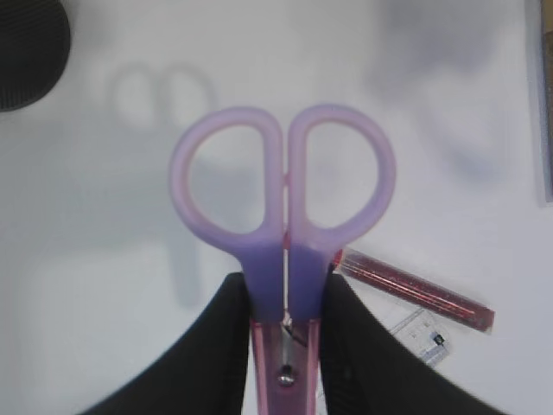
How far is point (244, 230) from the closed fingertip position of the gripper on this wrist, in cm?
12.2

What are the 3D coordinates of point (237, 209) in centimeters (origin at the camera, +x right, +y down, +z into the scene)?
(-2.3, 0.9, 24.0)

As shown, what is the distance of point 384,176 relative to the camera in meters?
0.244

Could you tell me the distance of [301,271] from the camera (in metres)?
0.105

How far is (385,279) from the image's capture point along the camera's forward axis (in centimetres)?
23.8

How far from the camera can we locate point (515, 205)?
0.818 feet

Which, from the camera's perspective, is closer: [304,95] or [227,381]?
[227,381]

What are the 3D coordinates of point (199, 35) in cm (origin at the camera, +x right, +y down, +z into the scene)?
(-4.3, -8.7, 23.5)

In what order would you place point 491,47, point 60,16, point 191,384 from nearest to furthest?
point 191,384
point 60,16
point 491,47

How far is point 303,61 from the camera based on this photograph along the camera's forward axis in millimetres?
239

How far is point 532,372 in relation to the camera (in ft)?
0.834

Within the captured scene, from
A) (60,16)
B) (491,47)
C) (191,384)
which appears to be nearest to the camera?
(191,384)

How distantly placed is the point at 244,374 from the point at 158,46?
18.8cm

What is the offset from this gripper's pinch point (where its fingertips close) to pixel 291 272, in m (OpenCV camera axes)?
(0.001, -0.012, -0.015)

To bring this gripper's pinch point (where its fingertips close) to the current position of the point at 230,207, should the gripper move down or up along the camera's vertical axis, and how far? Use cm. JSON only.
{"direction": "up", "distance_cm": 2.4}

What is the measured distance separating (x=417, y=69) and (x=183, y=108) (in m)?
0.134

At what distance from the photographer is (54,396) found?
0.239 m

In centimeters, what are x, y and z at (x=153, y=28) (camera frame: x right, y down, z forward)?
(-6.8, -9.0, 23.3)

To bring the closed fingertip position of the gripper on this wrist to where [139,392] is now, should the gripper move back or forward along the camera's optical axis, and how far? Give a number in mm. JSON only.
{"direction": "back", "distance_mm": 54}

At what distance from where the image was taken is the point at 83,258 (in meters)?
0.236

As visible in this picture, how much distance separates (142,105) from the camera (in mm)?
235

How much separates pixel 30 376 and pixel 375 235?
0.684 feet

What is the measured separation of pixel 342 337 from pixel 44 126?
0.691ft

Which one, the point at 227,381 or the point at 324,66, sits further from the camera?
the point at 324,66

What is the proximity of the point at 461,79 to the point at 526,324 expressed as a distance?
0.488ft

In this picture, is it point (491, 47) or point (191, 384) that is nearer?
point (191, 384)

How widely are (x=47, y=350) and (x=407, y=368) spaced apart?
229 mm
